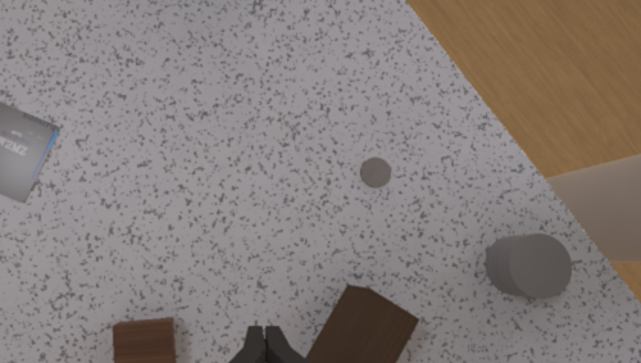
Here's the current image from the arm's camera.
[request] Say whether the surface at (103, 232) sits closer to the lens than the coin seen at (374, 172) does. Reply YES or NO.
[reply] YES.
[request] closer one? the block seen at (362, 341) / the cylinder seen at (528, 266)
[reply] The block.
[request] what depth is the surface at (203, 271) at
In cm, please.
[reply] 29.5 cm.
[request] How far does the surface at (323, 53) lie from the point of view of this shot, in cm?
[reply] 33.6 cm.
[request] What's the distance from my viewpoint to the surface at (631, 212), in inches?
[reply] 16.2 in.
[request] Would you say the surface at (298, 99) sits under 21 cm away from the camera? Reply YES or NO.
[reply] NO.
